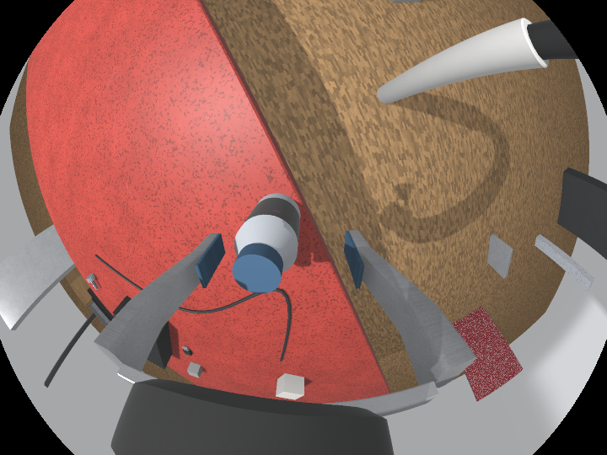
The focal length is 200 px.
my fingertips and the point at 295,215: how far apart? [cm] No need to be exact.
4 cm

Work out where to send the fingers, relative to themselves, to reach the point at 169,140. [cm] No need to be exact.
Left 13 cm, up 8 cm, forward 7 cm

Sideways move to line up with the point at 158,185, please. [cm] No need to be exact.
Left 15 cm

For alignment with the plug at 187,350, is a rightward move of the end effector required? Write 1 for yes and 0 for no.
0

Project the fingertip-to-plug at 187,350 vector onto the approach axis: how long is it? [cm] No need to be exact.
7 cm

